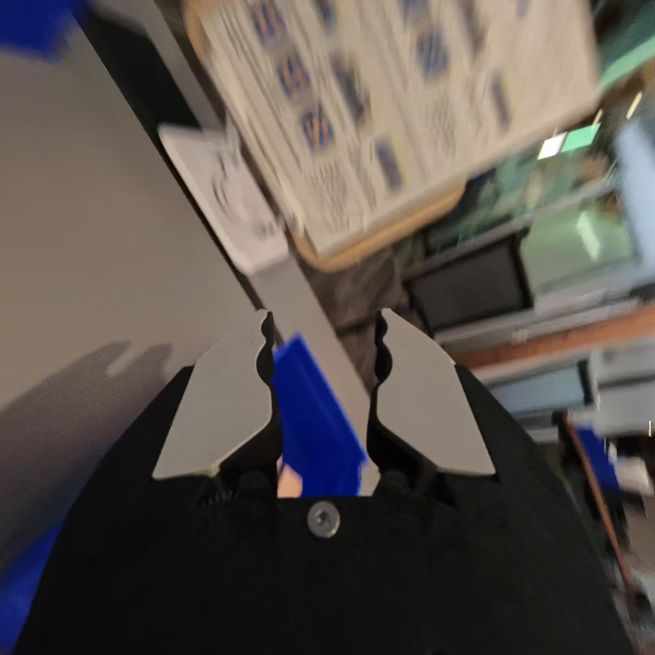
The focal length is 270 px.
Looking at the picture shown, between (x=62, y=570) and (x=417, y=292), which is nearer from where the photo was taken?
(x=62, y=570)

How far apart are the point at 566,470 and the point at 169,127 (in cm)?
252.4

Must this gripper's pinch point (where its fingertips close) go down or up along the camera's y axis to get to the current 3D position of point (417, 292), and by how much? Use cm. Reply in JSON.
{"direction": "up", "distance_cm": 10.3}

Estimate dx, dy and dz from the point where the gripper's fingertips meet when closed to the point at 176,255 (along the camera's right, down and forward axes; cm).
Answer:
(-19.7, -8.8, 21.5)

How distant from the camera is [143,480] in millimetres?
60

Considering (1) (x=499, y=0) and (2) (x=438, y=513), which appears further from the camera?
(1) (x=499, y=0)

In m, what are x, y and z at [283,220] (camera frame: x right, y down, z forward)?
(-0.079, -0.191, 0.493)

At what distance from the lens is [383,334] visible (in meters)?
0.110

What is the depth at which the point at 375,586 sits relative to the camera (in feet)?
0.139

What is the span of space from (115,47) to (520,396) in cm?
106.3

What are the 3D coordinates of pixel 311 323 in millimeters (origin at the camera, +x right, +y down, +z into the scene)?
(-33, -7, 565)

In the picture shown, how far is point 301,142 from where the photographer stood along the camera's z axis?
33.4 cm

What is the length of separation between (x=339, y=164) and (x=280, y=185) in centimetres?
7.8

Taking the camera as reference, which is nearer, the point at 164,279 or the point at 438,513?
the point at 438,513

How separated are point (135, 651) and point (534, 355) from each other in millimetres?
3130

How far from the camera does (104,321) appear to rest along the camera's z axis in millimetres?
275

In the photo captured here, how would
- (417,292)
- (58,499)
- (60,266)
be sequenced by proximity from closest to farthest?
(58,499), (60,266), (417,292)

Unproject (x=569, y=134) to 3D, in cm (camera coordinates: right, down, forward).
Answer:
(290.5, -231.2, 329.4)

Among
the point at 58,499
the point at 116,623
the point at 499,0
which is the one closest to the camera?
the point at 116,623

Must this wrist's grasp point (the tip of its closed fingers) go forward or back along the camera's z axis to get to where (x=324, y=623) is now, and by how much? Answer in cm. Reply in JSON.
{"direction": "back", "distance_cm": 10.6}

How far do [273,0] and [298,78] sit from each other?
2.94 inches

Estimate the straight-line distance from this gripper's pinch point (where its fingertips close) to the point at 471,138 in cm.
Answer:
33.4

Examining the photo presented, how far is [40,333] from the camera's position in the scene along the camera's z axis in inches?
9.24

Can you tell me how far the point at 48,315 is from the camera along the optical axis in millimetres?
242

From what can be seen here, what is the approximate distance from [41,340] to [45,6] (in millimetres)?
311

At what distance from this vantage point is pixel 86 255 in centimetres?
27.8

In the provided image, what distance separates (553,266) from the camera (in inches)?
137.32
